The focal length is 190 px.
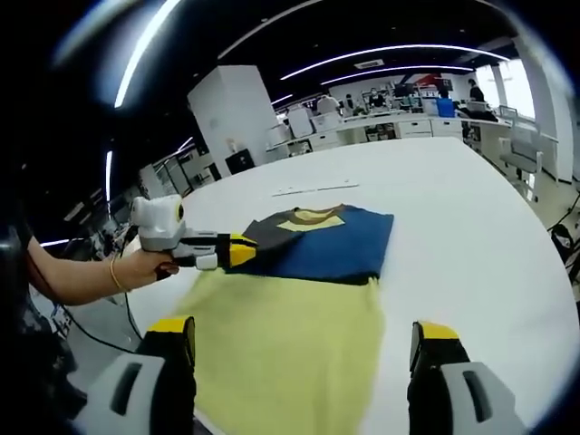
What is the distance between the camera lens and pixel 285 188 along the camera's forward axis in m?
0.665

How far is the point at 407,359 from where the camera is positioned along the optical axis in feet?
0.433

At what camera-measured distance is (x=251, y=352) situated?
7.71 inches

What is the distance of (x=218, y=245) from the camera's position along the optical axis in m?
0.274

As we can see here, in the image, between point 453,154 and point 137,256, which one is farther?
point 453,154

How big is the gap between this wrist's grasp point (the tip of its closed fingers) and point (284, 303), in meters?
0.133

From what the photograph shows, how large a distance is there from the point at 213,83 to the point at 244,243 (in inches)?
128.49

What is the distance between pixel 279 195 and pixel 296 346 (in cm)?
51.4

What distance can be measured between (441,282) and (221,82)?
10.923 feet

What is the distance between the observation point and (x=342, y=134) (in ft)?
7.412

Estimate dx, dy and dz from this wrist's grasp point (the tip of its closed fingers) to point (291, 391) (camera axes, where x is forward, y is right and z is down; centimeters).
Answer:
(1.4, -2.0, 10.4)

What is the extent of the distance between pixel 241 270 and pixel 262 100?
11.409 feet

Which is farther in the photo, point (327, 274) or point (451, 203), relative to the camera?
point (451, 203)

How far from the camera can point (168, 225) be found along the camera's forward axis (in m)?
0.214

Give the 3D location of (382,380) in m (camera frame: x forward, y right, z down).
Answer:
(0.125, 0.076, 0.136)

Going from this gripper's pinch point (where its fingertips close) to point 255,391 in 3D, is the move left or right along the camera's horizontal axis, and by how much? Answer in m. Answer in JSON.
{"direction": "left", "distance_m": 0.059}

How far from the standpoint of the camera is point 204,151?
3.019 m

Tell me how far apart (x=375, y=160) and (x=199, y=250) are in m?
0.638

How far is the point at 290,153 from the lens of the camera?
3064 millimetres

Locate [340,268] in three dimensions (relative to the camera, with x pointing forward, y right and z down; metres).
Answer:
(0.260, 0.056, 0.050)

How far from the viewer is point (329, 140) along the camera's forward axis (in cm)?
220.1

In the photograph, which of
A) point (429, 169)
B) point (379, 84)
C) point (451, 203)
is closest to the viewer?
point (451, 203)

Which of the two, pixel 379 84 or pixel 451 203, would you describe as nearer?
pixel 451 203

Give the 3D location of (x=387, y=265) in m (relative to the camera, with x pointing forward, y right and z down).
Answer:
(0.241, 0.120, 0.046)

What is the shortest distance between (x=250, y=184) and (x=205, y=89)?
2.810m

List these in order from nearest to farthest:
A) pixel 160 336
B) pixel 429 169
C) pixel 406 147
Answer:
pixel 160 336 < pixel 429 169 < pixel 406 147

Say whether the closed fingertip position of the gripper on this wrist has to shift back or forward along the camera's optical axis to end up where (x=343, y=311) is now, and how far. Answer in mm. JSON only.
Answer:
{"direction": "forward", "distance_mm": 81}
